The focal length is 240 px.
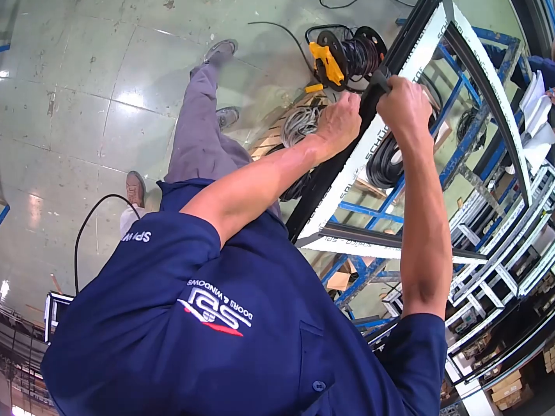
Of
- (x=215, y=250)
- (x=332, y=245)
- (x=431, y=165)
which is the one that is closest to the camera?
(x=215, y=250)

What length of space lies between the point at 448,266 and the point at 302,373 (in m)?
0.238

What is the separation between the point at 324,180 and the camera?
0.511 meters

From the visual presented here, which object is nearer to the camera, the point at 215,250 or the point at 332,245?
the point at 215,250

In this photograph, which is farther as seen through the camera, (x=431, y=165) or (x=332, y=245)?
(x=332, y=245)

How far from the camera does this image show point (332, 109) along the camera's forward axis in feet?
1.359

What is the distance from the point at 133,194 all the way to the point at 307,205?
1.097m

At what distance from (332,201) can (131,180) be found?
1177 mm

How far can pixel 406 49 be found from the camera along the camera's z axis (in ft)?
1.147

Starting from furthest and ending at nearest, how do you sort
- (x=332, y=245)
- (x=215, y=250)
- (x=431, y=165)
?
(x=332, y=245) > (x=431, y=165) > (x=215, y=250)

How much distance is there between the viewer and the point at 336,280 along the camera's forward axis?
7.194ft

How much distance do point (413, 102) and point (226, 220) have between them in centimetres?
30.9

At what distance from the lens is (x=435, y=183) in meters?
0.271

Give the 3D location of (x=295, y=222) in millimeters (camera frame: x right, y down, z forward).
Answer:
(45, 35, 591)

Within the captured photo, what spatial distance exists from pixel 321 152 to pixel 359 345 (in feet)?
0.995

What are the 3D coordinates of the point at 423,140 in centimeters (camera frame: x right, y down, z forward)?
(19.4, -9.2, 27.0)

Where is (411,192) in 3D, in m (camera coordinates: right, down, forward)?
(0.182, -0.022, 0.291)

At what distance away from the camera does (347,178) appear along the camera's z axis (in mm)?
510

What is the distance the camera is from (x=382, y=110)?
0.311m

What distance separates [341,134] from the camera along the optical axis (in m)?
0.409

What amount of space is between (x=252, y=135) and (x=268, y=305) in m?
1.191

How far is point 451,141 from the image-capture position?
5.286 ft

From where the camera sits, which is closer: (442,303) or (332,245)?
(442,303)
